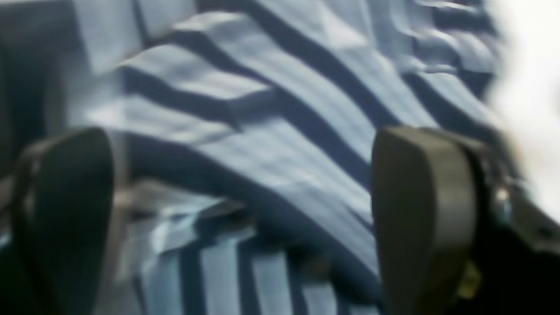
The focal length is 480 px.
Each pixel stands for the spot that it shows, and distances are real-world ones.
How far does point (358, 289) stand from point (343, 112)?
3.37 inches

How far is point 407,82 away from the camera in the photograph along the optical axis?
25.4 centimetres

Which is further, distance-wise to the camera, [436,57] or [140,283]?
[436,57]

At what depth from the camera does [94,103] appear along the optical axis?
174 mm

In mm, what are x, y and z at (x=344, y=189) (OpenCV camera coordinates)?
(29, 15, 224)

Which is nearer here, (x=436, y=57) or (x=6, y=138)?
(x=6, y=138)

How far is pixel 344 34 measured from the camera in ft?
0.762

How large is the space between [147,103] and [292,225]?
81mm

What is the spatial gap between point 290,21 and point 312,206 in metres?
0.082

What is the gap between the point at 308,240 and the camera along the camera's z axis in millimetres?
217

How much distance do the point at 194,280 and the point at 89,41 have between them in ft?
0.332

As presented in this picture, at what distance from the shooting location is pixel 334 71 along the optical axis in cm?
22.7

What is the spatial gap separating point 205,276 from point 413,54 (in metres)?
0.156

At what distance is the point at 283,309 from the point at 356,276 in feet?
0.131

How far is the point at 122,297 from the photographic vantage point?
0.590ft

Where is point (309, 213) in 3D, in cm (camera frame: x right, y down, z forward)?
(1.3, 2.5, 21.4)

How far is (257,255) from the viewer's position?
0.685 ft

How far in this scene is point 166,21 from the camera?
0.627 ft

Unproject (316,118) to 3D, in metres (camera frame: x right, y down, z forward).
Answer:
(0.016, -0.017, 0.220)

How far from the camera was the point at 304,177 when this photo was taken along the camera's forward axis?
0.213 m

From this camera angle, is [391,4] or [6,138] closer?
[6,138]
